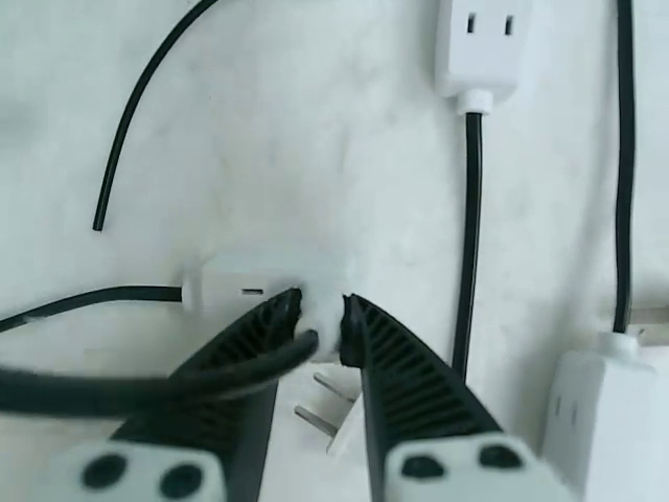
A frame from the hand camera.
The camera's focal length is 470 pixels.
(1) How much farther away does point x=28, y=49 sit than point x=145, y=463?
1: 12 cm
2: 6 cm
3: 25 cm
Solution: 1: 12 cm
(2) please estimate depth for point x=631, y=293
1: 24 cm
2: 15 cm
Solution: 2: 15 cm
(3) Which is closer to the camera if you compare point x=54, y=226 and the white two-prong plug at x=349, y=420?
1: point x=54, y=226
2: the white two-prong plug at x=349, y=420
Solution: 2: the white two-prong plug at x=349, y=420
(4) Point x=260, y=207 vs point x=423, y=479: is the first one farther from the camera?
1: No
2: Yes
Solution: 2: Yes
